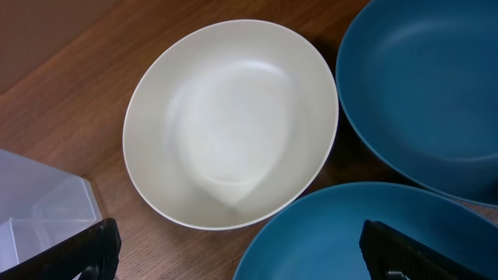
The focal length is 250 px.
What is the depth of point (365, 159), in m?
0.228
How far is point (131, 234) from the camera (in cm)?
26.3
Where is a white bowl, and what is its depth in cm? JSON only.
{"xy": [232, 113], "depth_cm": 27.7}
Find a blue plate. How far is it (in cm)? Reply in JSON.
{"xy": [305, 247], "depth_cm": 20.6}
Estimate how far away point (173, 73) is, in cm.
28.0
